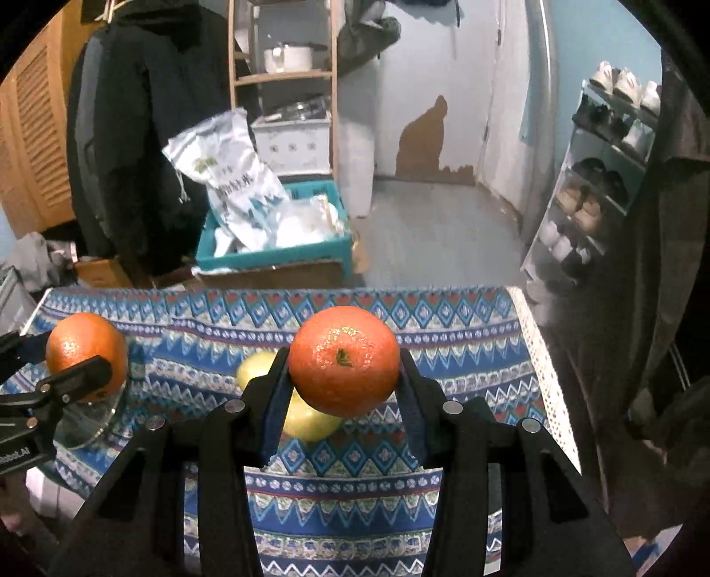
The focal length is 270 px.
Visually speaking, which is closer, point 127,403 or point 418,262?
point 127,403

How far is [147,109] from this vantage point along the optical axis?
41.4 cm

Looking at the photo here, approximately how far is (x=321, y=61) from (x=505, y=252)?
1.118m

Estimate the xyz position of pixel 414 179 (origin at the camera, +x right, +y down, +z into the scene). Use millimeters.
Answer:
(457, -690, 1619)

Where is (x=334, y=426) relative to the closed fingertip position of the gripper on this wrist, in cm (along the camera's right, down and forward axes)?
(-1.1, 11.6, 14.3)

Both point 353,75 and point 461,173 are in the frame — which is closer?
point 353,75

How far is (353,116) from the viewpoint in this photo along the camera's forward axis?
0.911 meters

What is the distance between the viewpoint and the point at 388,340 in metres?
0.093

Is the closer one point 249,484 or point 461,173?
point 249,484

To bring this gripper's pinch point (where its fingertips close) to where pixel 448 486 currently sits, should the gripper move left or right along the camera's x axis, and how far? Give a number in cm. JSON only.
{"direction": "right", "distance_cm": 2.3}

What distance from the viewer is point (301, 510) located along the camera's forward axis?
0.224 metres

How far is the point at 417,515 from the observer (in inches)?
8.50

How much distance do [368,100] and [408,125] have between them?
60.8cm

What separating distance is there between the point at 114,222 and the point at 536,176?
1.649m

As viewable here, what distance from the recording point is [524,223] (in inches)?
46.00

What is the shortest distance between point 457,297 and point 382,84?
53.06 inches

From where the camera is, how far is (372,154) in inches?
41.17

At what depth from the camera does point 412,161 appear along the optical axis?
153.4 centimetres

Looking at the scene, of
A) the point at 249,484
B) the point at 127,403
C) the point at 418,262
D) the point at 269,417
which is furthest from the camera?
the point at 418,262

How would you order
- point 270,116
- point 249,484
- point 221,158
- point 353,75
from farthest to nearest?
point 353,75, point 270,116, point 221,158, point 249,484

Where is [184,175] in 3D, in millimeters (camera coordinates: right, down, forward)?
(-354, -249, 502)

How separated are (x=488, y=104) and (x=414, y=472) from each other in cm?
182.6

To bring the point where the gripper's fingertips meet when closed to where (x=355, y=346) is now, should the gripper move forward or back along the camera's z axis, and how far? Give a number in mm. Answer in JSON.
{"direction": "back", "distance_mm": 41}

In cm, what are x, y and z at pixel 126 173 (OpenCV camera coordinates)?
(-51.2, -26.9, 45.4)

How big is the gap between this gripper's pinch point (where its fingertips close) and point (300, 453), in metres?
0.227

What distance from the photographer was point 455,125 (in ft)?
4.411

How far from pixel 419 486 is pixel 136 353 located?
46.9cm
